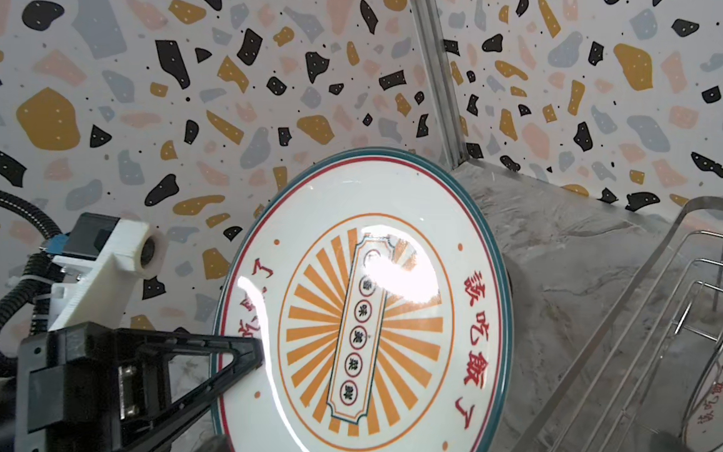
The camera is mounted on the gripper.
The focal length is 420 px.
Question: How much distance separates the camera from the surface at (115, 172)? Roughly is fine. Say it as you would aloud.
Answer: sixty-two centimetres

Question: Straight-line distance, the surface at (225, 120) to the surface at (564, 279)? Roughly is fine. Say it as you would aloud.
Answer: fifty-one centimetres

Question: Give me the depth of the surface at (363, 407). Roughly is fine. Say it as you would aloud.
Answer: twenty-four centimetres

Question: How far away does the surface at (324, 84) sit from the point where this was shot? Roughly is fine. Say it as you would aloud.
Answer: seventy centimetres

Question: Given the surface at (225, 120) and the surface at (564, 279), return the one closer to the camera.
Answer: the surface at (564, 279)

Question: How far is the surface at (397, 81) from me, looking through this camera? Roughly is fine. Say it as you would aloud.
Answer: seventy-five centimetres

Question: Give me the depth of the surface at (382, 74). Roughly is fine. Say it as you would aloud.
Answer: seventy-three centimetres

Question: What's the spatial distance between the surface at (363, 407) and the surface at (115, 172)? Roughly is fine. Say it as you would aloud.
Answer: fifty-two centimetres

